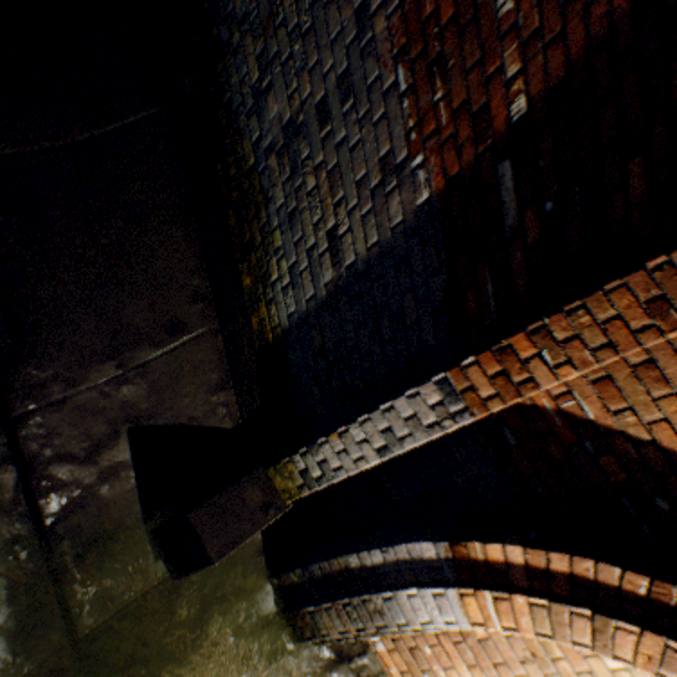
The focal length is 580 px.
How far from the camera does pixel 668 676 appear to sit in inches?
98.8

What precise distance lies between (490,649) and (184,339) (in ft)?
8.82

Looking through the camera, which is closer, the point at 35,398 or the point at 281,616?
the point at 35,398

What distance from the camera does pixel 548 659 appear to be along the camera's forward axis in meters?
3.41

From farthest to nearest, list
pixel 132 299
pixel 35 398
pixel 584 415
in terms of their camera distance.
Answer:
pixel 132 299 > pixel 35 398 > pixel 584 415

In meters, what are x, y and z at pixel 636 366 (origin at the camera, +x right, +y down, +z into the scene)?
(1.18, 0.11, 2.49)

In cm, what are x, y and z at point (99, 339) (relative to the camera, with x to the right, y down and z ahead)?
(-147, 1, 338)

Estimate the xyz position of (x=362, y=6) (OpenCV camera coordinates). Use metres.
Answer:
(0.10, -1.58, 2.79)

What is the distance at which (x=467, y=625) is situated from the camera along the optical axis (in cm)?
302

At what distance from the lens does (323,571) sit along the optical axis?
11.9 ft

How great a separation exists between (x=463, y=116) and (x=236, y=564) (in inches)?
123

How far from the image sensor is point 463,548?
297 cm

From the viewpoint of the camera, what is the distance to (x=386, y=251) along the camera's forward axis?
3084 millimetres

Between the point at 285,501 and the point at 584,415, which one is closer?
the point at 584,415

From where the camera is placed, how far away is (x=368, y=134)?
2957 mm

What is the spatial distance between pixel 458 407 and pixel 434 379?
17 cm

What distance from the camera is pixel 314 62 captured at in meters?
3.02

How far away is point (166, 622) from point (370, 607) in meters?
1.34

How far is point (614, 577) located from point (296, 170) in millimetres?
2502

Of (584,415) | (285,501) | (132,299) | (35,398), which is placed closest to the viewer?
(584,415)

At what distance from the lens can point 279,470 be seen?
146 inches

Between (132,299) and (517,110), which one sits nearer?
(517,110)

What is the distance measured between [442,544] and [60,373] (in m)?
2.32
